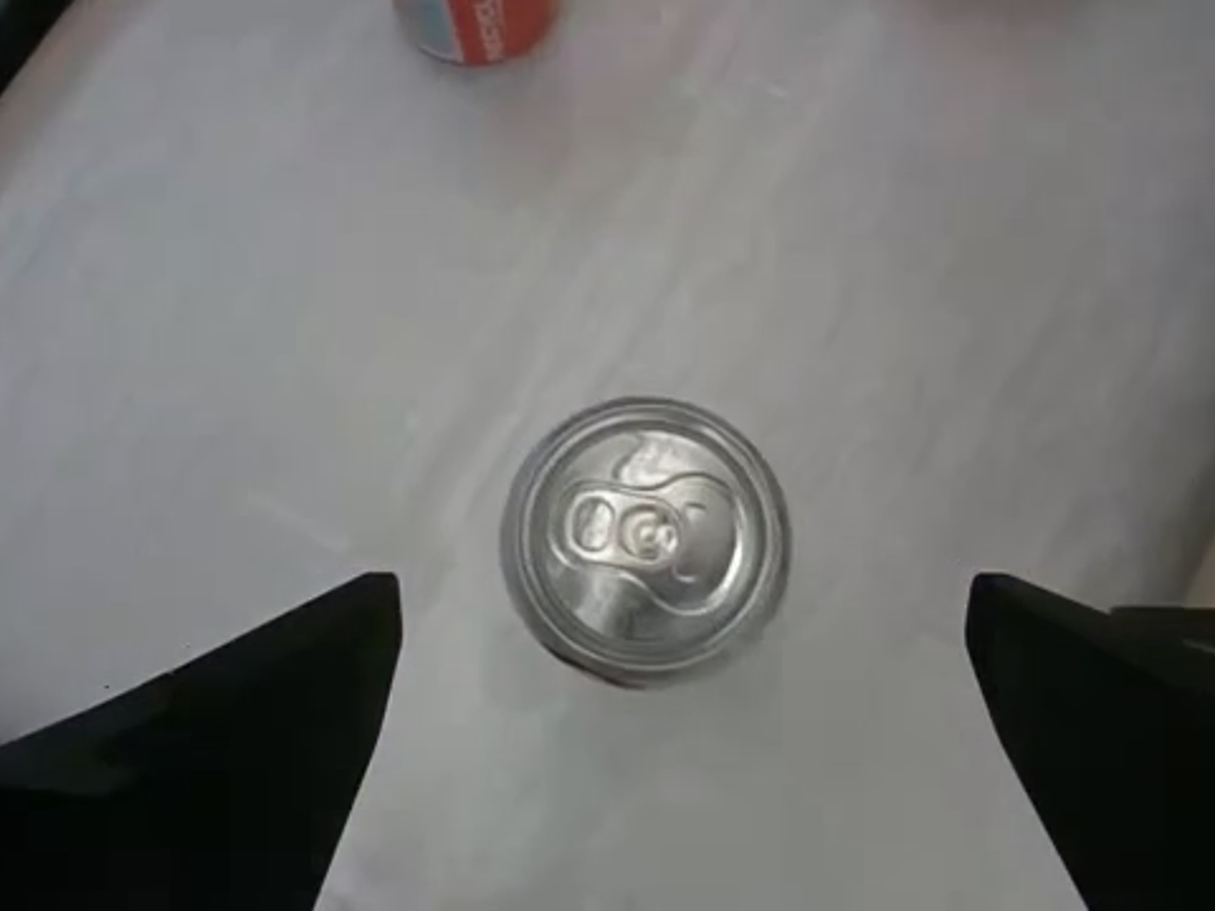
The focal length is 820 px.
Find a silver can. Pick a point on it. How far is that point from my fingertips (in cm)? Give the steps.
Where the fingertips would meet: at (677, 606), depth ≈ 11.0 cm
Silver can: at (641, 535), depth ≈ 17.1 cm
Ahead = object depth − fingertip depth = 17.1 − 11.0 = 6.1 cm
Right of the fingertips ≈ -0.2 cm
Down from the fingertips ≈ -0.4 cm
Total distance = √(ahead² + right² + down²) = √(6.1² + (-0.2)² + (-0.4)²) = 6.1 cm
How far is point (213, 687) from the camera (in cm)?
7.2
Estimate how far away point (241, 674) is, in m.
0.074
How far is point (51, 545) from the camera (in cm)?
29.2
